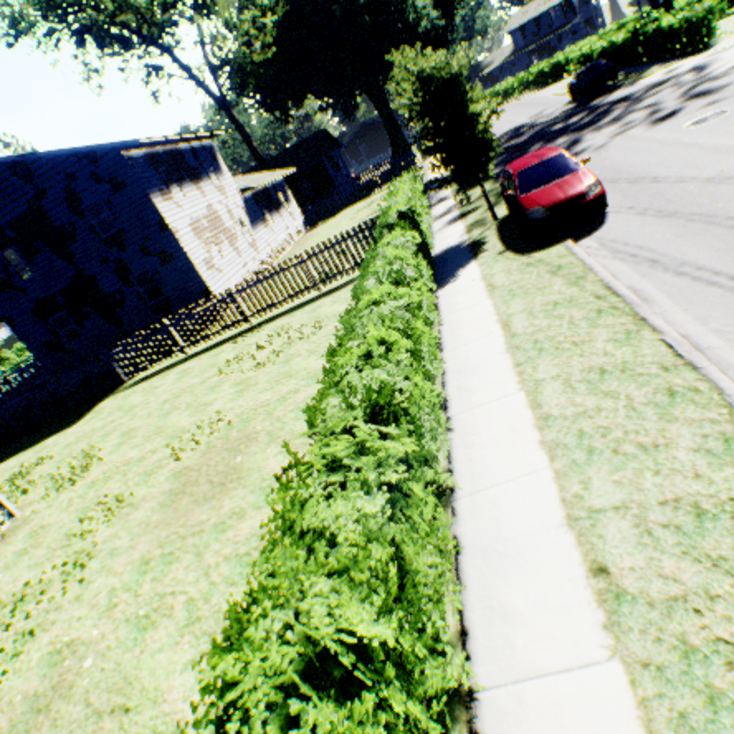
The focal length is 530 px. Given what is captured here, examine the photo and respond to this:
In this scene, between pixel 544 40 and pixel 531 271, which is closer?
pixel 531 271

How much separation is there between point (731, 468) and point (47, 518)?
13.6m

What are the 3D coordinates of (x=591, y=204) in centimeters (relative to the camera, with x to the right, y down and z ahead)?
(509, -370, 1169)

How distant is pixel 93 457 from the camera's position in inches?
591

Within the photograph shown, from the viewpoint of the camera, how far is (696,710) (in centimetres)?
328

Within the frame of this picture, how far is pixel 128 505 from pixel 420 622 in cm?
877

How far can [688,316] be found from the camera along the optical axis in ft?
23.4

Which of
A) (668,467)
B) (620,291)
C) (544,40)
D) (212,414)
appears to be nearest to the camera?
(668,467)

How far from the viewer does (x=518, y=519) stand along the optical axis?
5.36 m

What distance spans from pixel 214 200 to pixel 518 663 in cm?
2865

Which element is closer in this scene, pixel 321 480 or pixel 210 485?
pixel 321 480

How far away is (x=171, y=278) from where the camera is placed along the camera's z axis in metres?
24.7

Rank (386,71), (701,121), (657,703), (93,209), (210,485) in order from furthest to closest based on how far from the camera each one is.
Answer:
(386,71) → (93,209) → (701,121) → (210,485) → (657,703)

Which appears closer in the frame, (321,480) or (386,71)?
(321,480)

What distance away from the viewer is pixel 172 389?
1776 centimetres

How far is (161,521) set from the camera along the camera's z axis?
959cm

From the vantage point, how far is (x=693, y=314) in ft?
23.3

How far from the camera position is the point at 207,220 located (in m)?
27.1

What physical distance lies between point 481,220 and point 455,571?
14.1 metres

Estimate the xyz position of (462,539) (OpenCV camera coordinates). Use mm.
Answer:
(998, 1788, 5507)

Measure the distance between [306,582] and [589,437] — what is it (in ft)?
12.4

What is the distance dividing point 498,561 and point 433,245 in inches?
539

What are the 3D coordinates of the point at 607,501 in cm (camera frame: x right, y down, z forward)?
(230, 128, 499)
